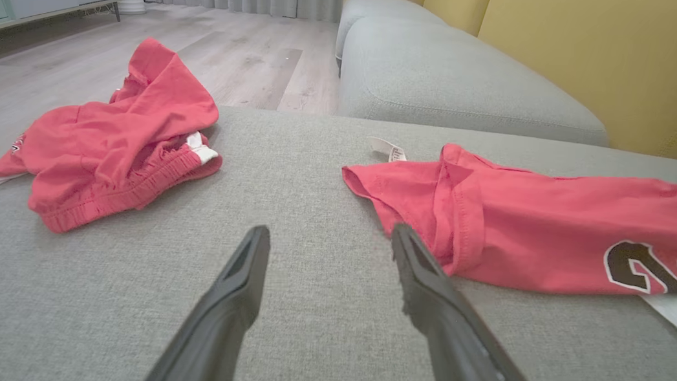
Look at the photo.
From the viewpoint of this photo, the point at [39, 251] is 20.2 cm away.
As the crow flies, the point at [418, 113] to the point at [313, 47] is 201.4 cm.
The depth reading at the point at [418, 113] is 64.8 cm.
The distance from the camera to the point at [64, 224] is 21.0 cm.
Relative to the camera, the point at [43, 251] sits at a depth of 20.2 cm.
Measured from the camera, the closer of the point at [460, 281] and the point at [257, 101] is the point at [460, 281].
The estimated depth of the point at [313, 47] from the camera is 240.9 cm.
